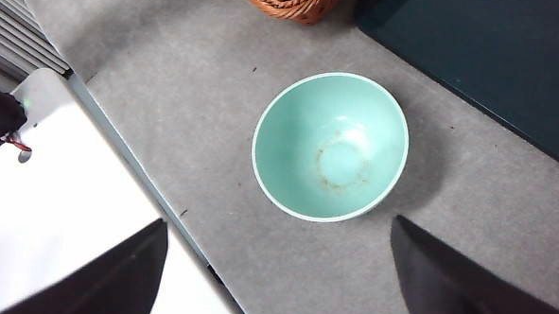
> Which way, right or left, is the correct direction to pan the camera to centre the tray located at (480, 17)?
Right
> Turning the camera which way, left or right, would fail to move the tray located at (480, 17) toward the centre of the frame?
Left
